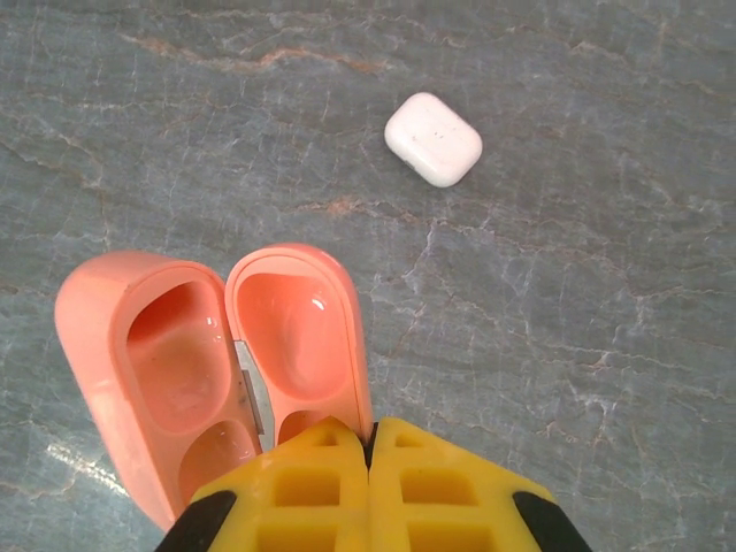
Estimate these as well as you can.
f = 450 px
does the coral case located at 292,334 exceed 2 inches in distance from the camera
Yes
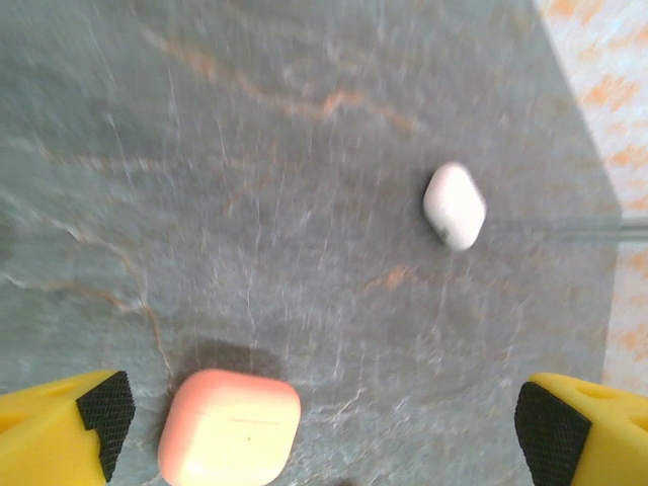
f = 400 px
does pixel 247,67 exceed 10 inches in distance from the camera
No
